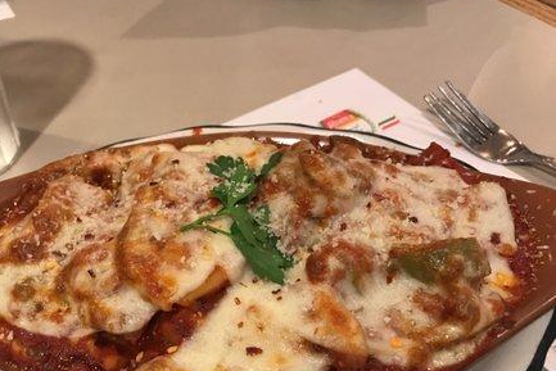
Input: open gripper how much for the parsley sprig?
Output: 0.033 m.
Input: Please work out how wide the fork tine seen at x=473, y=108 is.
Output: 0.003 m.
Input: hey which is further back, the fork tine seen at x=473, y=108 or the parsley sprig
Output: The fork tine.
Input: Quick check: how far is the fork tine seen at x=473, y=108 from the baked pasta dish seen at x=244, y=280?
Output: 0.221 m.
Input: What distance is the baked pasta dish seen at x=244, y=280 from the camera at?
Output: 0.358 m.
